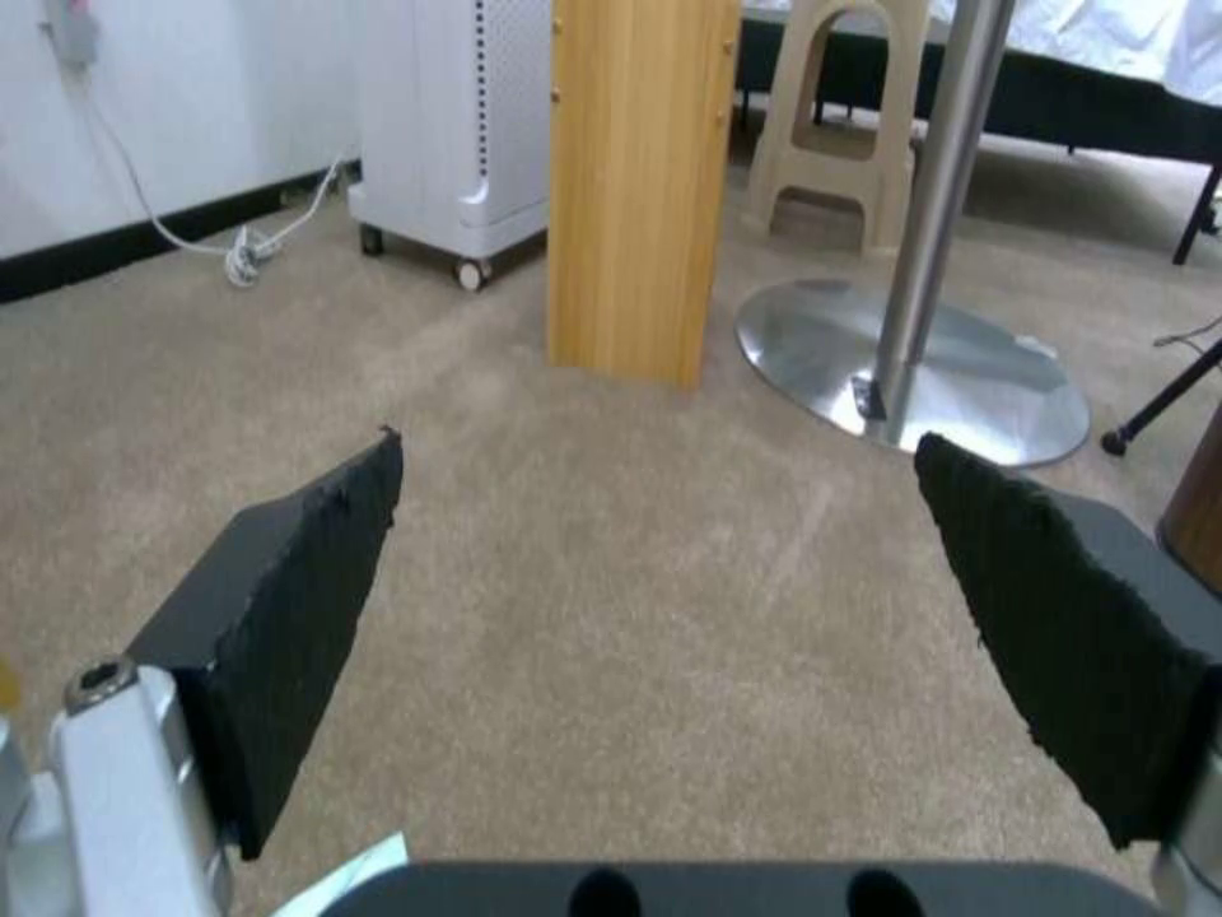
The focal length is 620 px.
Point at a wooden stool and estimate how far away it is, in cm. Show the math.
Location: (838, 161)
Opposite edges: (769, 104), (910, 127)
Apparent size = √((910 - 769)² + (127 - 104)²) = 143 px
Physical size ≈ 31.1 cm
Distance = focal length · physical size / apparent size = 620 · 31.1 / 143 = 134.8 cm
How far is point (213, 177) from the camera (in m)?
1.224
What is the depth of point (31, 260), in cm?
97.6
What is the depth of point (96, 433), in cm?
73.1
